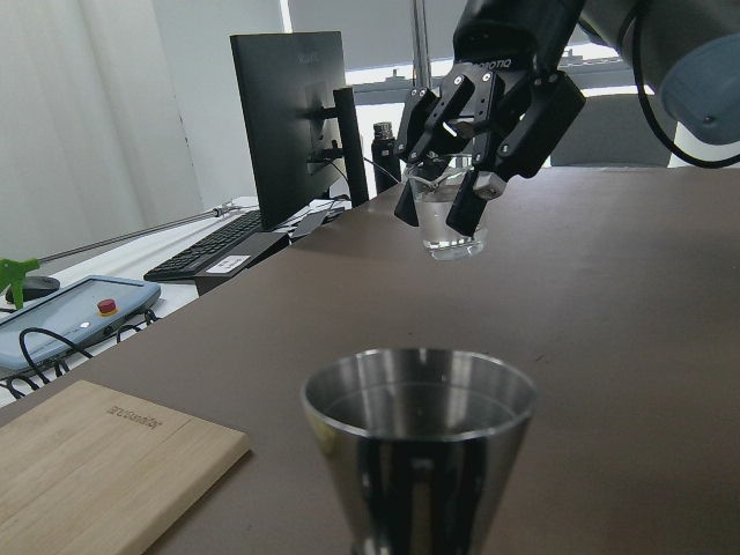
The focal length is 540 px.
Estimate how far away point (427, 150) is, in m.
0.346
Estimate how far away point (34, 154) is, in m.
2.405
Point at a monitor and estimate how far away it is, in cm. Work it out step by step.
Position in the image: (296, 97)
Edges: (285, 33), (314, 198)
Apparent size = √((314 − 285)² + (198 − 33)²) = 168 px
Real size ≈ 31.5 cm
Depth = focal length × real size / apparent size = 540 × 31.5 / 168 = 101.2 cm
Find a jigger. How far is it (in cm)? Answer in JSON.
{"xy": [420, 428], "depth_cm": 23.7}
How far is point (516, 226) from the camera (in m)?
0.907
